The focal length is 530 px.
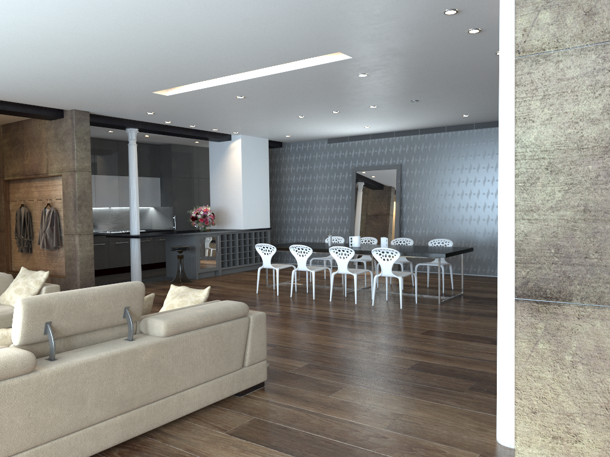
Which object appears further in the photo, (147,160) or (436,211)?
(147,160)

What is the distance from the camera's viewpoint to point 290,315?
684cm

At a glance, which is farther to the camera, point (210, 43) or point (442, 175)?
point (442, 175)

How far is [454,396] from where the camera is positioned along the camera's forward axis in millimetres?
3871

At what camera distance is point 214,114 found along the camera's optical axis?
8.95m

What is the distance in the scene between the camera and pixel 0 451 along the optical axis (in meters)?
2.52

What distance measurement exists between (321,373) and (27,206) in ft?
24.0

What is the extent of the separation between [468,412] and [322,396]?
103cm

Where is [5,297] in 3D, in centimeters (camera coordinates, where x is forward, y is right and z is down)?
(569, -323, 74)

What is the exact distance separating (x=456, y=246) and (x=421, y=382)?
6.85 m

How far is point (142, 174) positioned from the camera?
12.6 meters

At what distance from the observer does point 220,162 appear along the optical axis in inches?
466

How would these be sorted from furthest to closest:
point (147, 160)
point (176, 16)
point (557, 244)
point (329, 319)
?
point (147, 160) > point (329, 319) > point (176, 16) > point (557, 244)

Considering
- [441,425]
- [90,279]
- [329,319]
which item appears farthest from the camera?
[90,279]

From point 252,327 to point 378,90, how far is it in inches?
176

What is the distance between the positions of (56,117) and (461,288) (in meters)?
7.14

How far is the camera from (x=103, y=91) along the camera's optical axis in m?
7.11

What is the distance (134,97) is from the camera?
7.51m

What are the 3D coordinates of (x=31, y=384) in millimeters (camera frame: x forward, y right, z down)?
(2634, -1365, 777)

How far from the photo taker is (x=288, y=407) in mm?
3703

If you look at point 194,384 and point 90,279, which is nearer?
point 194,384

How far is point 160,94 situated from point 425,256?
171 inches

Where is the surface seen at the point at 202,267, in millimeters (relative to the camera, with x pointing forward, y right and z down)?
(10624, -2067, 785)
